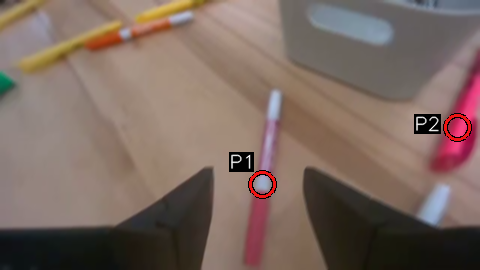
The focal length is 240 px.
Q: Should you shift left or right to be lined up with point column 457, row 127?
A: right
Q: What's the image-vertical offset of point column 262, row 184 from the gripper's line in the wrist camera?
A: 1.4 inches down
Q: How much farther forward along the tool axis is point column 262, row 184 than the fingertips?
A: 2.0 inches
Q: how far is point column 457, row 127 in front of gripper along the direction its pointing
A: 2.4 inches
